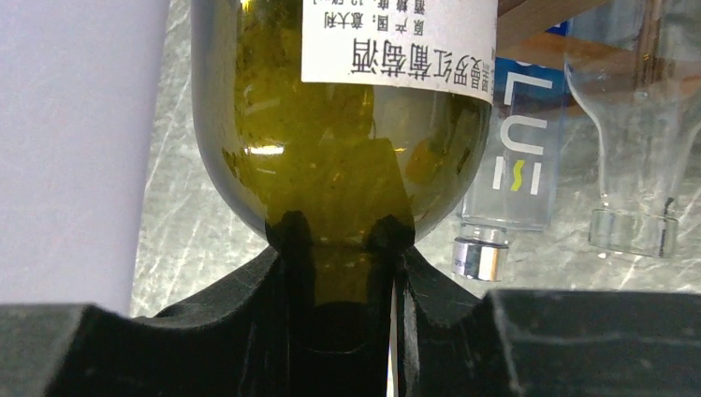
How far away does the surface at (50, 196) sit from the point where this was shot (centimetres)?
around 52.3 centimetres

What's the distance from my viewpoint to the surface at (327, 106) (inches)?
around 2.9 inches

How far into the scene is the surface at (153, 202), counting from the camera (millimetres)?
around 582 millimetres

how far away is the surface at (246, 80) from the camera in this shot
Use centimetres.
around 7.7 centimetres

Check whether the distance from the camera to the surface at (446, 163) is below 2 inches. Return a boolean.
false

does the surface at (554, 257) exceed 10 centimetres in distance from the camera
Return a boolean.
true

